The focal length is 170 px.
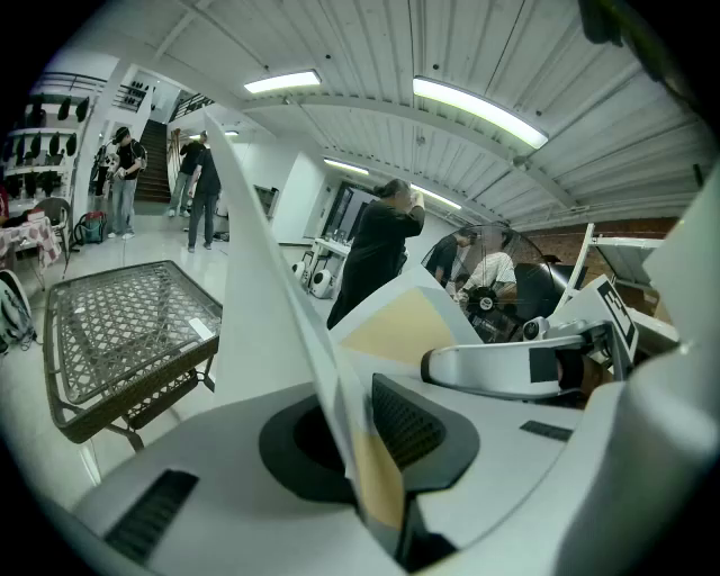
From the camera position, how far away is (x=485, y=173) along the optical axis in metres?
2.096

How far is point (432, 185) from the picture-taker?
3.322 m

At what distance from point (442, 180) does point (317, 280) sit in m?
3.264

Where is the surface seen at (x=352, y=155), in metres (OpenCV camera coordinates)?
(-0.275, -3.311, 3.538)

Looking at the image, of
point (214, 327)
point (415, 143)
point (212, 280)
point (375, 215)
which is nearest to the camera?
point (214, 327)

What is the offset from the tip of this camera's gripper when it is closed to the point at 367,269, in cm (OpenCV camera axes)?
(1.6, -20.0, 107.6)

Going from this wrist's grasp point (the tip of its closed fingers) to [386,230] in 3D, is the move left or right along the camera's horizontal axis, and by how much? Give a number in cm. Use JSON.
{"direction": "right", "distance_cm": 14.2}

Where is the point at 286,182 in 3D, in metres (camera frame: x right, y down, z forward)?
(-1.791, -2.491, 3.353)

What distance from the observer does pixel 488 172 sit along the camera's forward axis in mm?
2020

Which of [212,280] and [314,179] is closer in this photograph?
[212,280]

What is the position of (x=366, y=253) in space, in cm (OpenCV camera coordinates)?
(1.6, -25.4, 116.0)

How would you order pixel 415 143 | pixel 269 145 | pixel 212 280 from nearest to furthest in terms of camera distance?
1. pixel 212 280
2. pixel 415 143
3. pixel 269 145

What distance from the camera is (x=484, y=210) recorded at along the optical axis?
10.388 feet

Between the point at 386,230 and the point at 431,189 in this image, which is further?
the point at 431,189

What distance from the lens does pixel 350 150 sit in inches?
132.77

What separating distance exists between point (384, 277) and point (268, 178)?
165.02 inches

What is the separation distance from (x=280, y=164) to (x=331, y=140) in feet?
4.320

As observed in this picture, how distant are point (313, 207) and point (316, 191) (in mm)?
477

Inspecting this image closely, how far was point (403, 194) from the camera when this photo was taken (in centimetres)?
113.4

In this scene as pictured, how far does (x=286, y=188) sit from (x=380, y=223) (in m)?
3.630

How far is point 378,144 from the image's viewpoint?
272.2cm

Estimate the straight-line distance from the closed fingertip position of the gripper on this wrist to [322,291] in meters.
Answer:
2.361

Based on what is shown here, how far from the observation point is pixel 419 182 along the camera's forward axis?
3.380 meters

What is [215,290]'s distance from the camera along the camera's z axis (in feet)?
5.027

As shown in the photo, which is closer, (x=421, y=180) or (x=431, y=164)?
(x=431, y=164)

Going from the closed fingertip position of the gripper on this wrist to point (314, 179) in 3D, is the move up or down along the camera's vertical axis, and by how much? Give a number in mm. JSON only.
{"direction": "up", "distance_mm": 3099}

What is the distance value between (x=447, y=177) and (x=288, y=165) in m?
3.493
